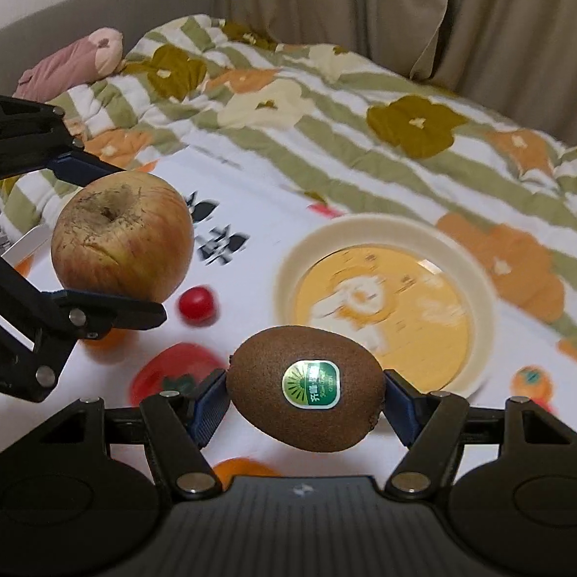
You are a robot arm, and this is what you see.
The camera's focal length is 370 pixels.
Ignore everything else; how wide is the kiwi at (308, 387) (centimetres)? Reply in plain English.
The real-world width of the kiwi at (308, 387) is close to 5.6 centimetres.
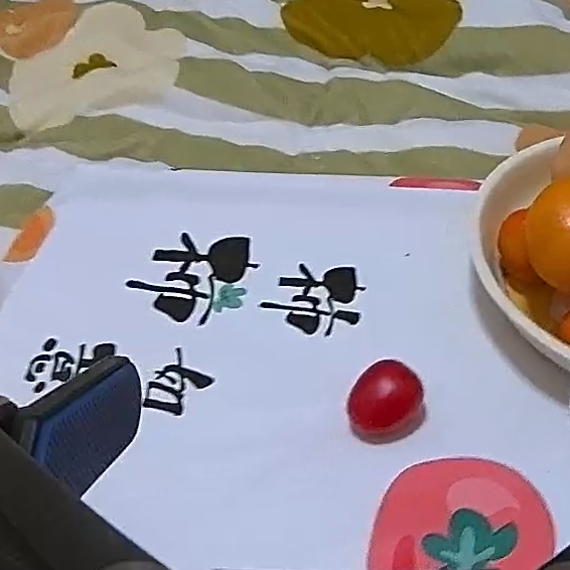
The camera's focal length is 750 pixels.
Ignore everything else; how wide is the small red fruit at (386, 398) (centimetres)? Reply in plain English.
The real-world width of the small red fruit at (386, 398) is close to 3.5 centimetres.
